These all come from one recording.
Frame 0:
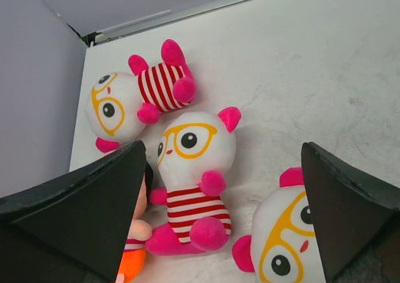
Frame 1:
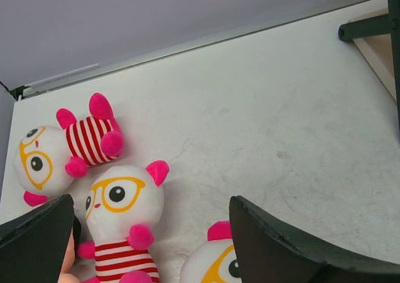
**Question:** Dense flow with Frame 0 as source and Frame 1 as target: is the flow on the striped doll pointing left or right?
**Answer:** left

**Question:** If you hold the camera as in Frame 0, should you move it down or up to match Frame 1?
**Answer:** up

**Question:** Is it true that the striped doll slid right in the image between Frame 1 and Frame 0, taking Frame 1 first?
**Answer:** yes

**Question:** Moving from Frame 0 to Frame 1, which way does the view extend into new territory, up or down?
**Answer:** up

